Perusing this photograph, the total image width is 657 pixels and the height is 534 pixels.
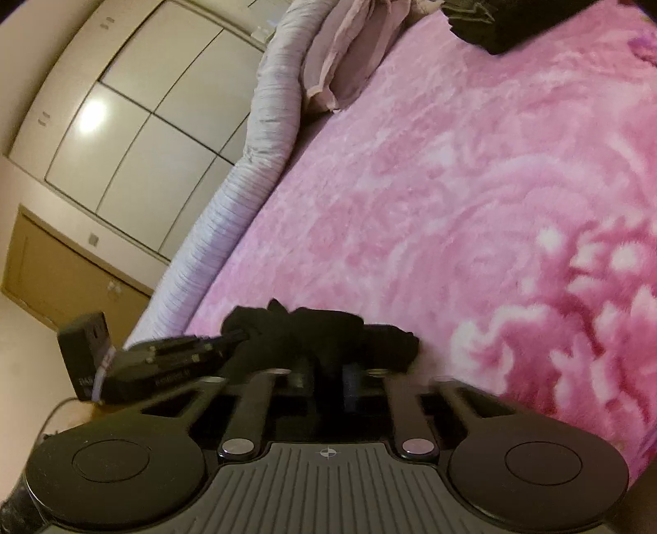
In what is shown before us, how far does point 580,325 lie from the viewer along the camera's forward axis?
0.382 ft

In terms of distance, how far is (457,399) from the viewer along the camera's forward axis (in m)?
0.076

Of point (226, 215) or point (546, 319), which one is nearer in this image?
point (546, 319)

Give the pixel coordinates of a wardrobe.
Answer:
[122, 123]

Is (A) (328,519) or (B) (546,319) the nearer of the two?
(A) (328,519)

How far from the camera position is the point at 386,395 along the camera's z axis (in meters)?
0.084

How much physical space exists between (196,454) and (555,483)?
0.238ft

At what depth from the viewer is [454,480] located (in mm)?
46

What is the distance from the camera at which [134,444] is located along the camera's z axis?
1.96 inches

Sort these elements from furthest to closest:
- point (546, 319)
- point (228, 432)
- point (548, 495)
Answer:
1. point (546, 319)
2. point (228, 432)
3. point (548, 495)

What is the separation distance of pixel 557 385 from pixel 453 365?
67mm

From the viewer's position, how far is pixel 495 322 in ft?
0.529

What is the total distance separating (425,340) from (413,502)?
163 millimetres

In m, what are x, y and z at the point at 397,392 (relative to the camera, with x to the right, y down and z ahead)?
(0.018, 0.030, 0.084)

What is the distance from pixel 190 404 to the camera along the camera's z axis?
0.073m

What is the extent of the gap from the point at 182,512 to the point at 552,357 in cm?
16.1

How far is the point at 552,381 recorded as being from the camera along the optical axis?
0.117m

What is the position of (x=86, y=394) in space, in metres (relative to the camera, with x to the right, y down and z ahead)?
(-0.192, 0.083, 0.171)

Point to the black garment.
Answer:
(320, 329)
